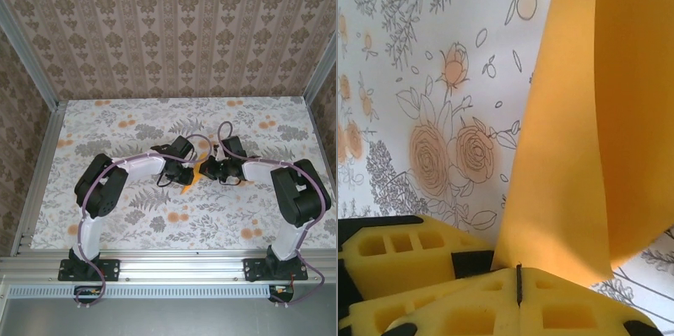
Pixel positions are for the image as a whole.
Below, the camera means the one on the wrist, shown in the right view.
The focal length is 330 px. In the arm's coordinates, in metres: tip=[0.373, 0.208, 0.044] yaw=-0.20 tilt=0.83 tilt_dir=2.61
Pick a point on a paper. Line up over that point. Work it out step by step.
Paper: pixel (648, 108)
Where the gripper would land: (579, 249)
Gap right in the picture: about 0.022 m
Gap up in the picture: about 0.049 m
Picture right, in the arm's axes = (cos(yaw), sin(yaw)) = (cos(-0.20), sin(-0.20)) = (0.980, -0.199)
Picture up, in the arm's axes = (-sin(yaw), cos(yaw)) = (0.199, 0.980)
Move = gap right * picture right + gap up * picture up = 0.022 * (0.980, -0.199) + 0.049 * (0.199, 0.980) = (0.031, 0.044) m
New position = tip + move = (0.373, 0.208) + (0.031, 0.044) = (0.404, 0.252) m
Length of the move = sqrt(0.031^2 + 0.044^2) = 0.054 m
Lined up to begin with (within 0.02 m)? 0.054 >= 0.02, so no
